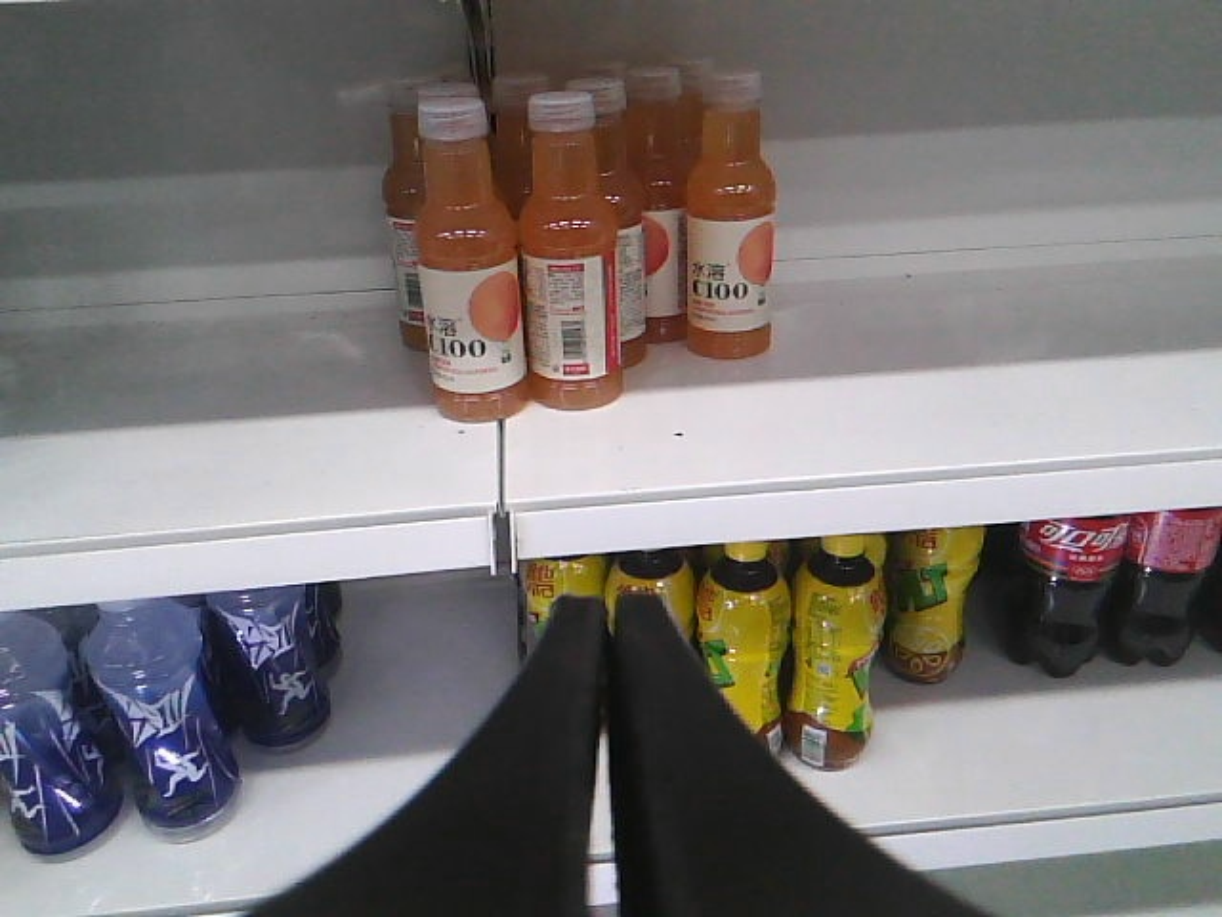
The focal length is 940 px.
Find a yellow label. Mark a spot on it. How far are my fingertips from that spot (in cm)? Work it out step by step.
Where the fingertips would meet: at (609, 665), depth ≈ 12.0 cm
Yellow label: at (837, 619), depth ≈ 66.5 cm
Forward = object depth - fingertip depth = 66.5 - 12.0 = 54.5 cm
Right of the fingertips ≈ 16.0 cm
Down from the fingertips ≈ 10.4 cm
Distance = √(forward² + right² + down²) = √(54.5² + 16.0² + 10.4²) = 57.7 cm
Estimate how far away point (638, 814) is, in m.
0.080
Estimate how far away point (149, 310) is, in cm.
80.3
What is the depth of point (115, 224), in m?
0.774
